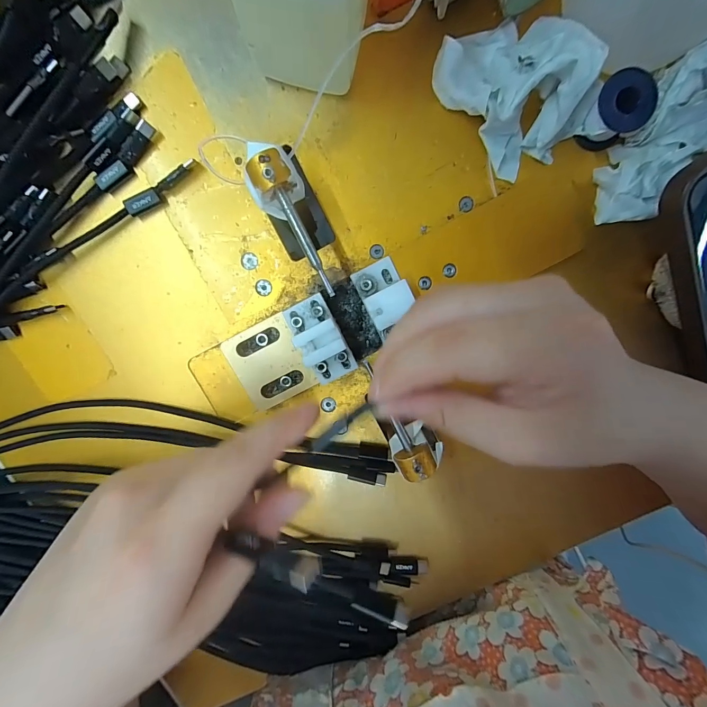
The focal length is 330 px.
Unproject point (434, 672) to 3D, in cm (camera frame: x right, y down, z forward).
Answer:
(4.7, 18.7, 19.4)

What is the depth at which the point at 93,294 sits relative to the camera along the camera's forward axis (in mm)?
204

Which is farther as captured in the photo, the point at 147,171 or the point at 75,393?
the point at 75,393

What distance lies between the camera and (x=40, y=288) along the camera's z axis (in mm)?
201

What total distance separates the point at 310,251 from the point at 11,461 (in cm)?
25.1

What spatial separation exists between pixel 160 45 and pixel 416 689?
0.384 m

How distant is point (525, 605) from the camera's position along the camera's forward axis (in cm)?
20.8

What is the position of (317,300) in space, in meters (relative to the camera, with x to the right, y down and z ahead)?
(-0.021, -0.031, 0.195)

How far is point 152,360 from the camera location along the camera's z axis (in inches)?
8.37

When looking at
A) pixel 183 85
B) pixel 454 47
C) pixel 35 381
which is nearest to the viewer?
pixel 454 47

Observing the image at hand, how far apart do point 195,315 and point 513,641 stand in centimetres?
27.2

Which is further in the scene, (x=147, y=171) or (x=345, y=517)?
(x=345, y=517)

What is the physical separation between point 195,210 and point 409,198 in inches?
5.06

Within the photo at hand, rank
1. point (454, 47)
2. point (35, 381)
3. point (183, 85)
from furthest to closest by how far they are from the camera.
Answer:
point (35, 381), point (183, 85), point (454, 47)

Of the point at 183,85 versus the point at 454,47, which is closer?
the point at 454,47

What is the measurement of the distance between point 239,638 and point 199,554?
19.4 cm

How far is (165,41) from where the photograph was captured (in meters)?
0.182

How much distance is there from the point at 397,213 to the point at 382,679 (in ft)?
0.928

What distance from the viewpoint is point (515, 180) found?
0.197 m

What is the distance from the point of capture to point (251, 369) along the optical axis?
0.204m

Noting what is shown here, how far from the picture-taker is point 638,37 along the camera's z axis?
155 mm

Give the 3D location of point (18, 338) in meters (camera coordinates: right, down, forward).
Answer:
(-0.209, -0.009, 0.207)

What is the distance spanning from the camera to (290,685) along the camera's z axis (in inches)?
8.78
